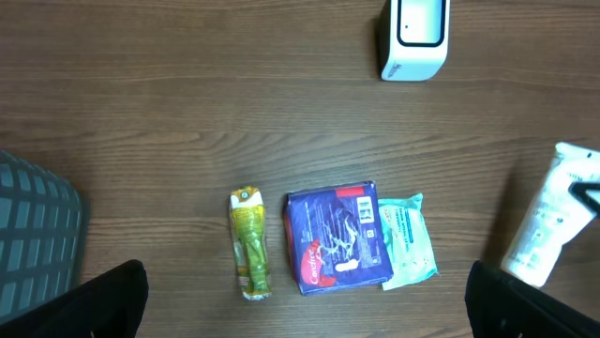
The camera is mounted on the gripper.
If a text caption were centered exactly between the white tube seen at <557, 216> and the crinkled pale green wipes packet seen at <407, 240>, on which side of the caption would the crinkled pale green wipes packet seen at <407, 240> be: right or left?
Left

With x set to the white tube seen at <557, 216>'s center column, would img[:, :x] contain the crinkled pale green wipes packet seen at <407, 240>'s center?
Yes

